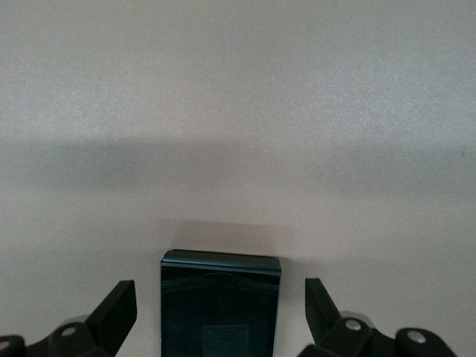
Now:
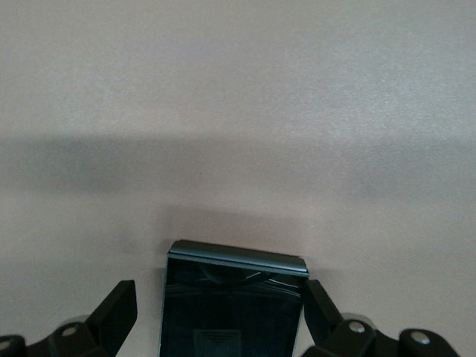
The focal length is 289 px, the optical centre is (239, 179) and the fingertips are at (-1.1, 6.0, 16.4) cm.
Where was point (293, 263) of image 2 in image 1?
[270, 264]
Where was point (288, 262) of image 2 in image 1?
[267, 263]
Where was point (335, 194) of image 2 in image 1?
[317, 199]
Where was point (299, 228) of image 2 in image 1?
[285, 230]
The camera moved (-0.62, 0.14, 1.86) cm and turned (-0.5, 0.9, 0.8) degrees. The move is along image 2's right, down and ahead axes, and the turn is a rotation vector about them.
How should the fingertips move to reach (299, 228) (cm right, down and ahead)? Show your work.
Match in image 1: (285, 230)
Lens distortion: small
Corrected for the turn = (285, 230) rotated by (0.5, -0.9, -0.8) degrees = (281, 227)
Disparity in x = 281 - 299 = -18 px
Pixels from centre = 281 - 239 = 42 px
Depth = (focal length * move right - pixels from centre * move ahead) / disparity = (289 * (-0.62) - 42 * 1.86) / (-18) = (-179.18 - 78.12) / (-18) = -257.3 / (-18) = 14.3 cm
Right of the camera = (x - centre x) * depth / focal length = (299 - 239) * 14.3 / 289 = 3.0 cm
Down from the camera = (y - centre y) * depth / focal length = (228 - 179) * 14.3 / 289 = 2.4 cm
Offset = (right, down, depth) - fingertips = (3.0, 2.4, 14.3) - (-1.1, 6.0, 16.4) = (4.1, -3.6, -2.1) cm
Between the fingers? no
